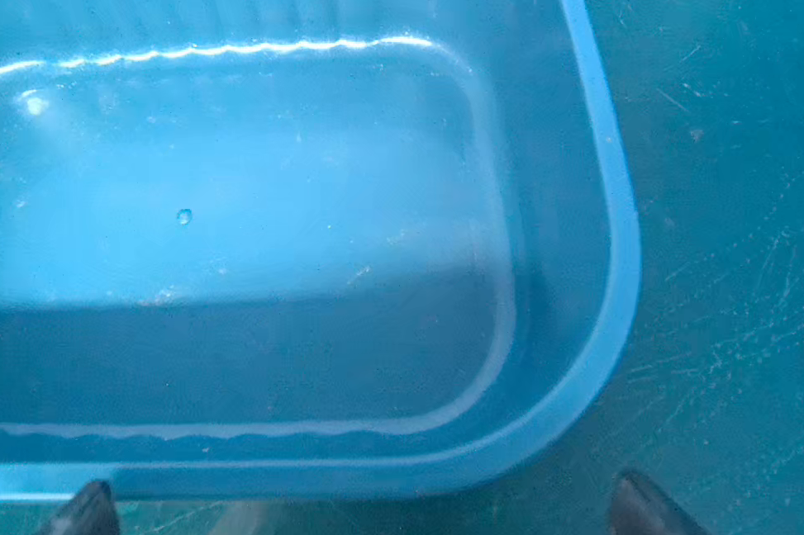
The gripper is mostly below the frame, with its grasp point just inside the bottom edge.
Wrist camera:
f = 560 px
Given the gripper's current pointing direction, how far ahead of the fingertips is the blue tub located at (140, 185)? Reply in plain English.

To be level with the blue tub located at (140, 185), the gripper must still advance 11.8cm.

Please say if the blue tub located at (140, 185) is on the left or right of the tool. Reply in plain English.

To reach the blue tub located at (140, 185), the hand has to go left.

